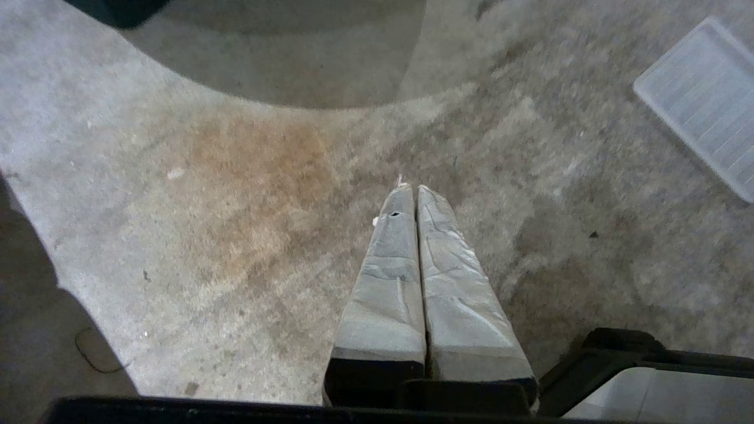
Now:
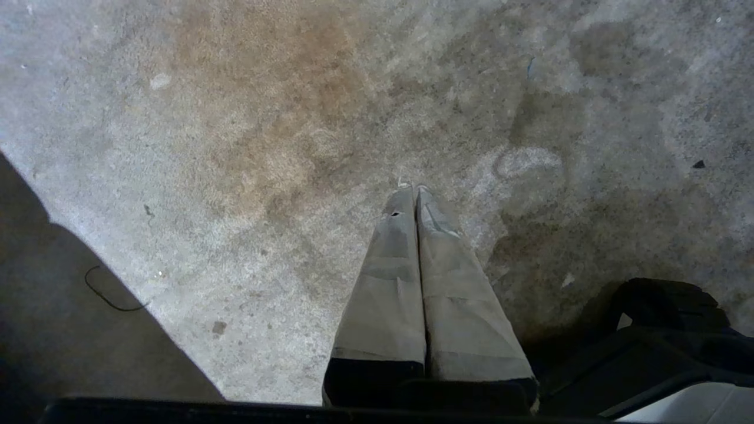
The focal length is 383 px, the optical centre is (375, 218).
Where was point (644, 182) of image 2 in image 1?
[554, 249]
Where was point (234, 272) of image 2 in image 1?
[212, 333]
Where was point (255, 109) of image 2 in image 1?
[246, 194]
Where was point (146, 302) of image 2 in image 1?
[126, 364]
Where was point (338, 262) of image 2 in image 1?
[306, 321]
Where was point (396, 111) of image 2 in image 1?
[356, 196]
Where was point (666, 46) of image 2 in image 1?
[550, 150]
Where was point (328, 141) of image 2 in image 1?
[302, 218]
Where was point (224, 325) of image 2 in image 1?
[196, 386]
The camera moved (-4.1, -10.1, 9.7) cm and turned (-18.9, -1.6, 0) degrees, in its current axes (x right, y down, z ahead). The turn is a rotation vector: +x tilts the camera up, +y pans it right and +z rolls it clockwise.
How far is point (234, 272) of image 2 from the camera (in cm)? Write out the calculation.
In image 1: (212, 333)
Lens distortion: small
Corrected for the turn = (212, 333) rotated by (18.9, 1.6, 0) degrees = (231, 203)
Disparity in y = 203 - 272 = -69 px
Pixels from centre = 203 - 218 = -15 px
Depth = (focal length × move down - pixels from centre × move ahead) / disparity = (383 × (-10.1) - (-15) × 9.7) / (-69) = (-3868.3 - (-145.5)) / (-69) = -3722.8 / (-69) = 54.0 cm
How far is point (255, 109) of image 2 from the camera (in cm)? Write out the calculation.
In image 1: (246, 194)
Lens distortion: small
Corrected for the turn = (246, 194) rotated by (18.9, 1.6, 0) degrees = (248, 60)
Disparity in y = 60 - 109 = -49 px
Pixels from centre = 60 - 218 = -158 px
Depth = (focal length × move down - pixels from centre × move ahead) / disparity = (383 × (-10.1) - (-158) × 9.7) / (-49) = (-3868.3 - (-1532.6)) / (-49) = -2335.7 / (-49) = 47.7 cm
